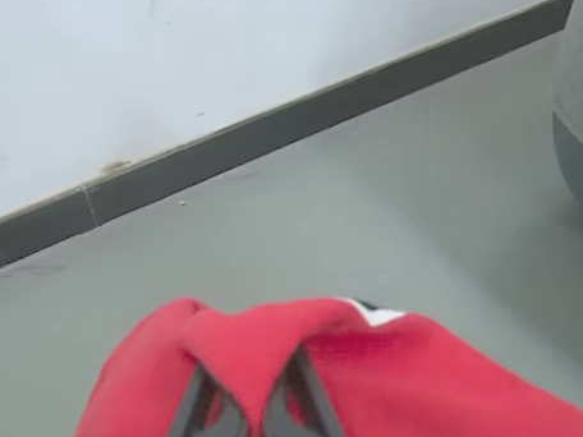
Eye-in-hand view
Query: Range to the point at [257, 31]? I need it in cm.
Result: 57.4 cm
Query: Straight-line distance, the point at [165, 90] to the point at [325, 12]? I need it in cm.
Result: 17.0 cm
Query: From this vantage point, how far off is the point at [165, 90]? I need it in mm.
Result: 554 mm
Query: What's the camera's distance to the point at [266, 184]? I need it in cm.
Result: 62.5 cm
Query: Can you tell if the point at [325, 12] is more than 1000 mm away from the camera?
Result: nope
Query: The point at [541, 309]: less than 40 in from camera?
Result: yep
